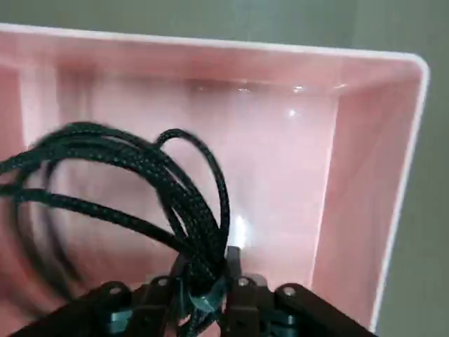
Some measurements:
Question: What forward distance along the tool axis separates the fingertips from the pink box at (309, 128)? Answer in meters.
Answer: Approximately 0.111 meters

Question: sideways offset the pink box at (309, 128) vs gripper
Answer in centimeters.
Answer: 8.5 centimeters to the right

